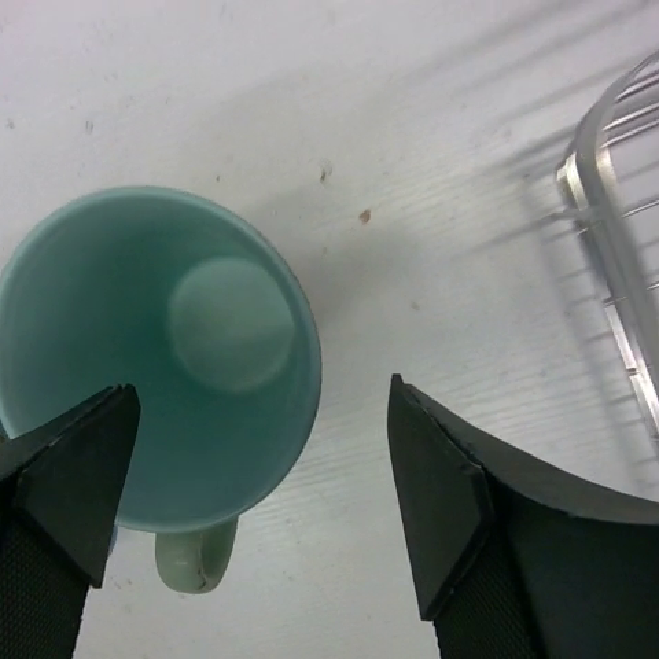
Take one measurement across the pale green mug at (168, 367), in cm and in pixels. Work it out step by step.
True size: about 10.5 cm
Opposite edges: (29, 233), (283, 477)
Size in the image = sqrt((283 - 29)^2 + (477 - 233)^2) = 352 px
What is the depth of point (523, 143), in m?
0.228
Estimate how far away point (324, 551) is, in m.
0.272
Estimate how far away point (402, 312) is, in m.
0.247
